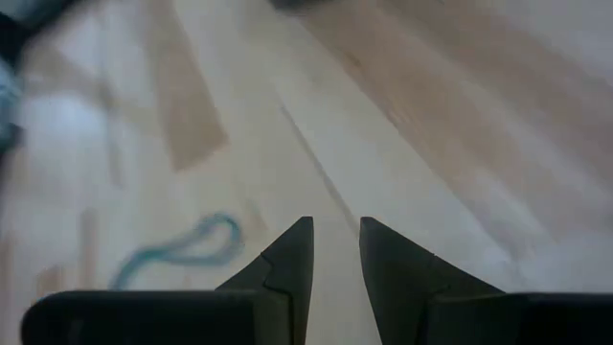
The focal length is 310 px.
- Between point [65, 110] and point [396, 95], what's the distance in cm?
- 33.2 centimeters
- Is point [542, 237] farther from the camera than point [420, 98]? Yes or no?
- no
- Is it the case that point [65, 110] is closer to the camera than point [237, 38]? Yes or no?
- no
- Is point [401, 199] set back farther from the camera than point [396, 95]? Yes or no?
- no
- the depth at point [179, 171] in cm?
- 21.5 centimeters
